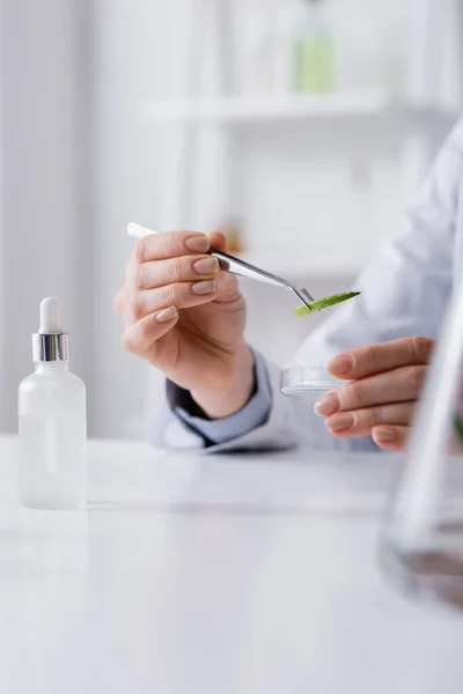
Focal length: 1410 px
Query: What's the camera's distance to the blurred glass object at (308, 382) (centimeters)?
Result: 79.3 cm
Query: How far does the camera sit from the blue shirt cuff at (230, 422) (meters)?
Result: 0.971 m
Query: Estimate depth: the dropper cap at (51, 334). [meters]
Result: 0.719 m
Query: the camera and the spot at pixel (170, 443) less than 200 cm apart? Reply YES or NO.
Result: YES
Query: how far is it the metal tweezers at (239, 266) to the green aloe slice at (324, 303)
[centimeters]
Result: 5.1 cm
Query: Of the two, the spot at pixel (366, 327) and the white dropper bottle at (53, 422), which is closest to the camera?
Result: The white dropper bottle at (53, 422)
